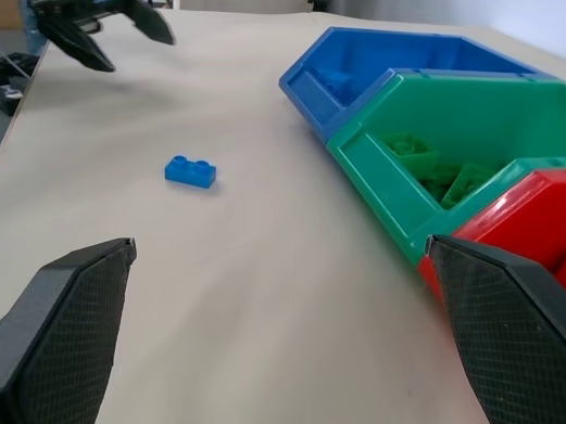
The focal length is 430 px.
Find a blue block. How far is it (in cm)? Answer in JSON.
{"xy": [184, 171], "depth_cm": 27.9}
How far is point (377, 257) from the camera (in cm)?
23.9
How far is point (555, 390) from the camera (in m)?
0.061
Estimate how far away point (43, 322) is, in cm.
6.2
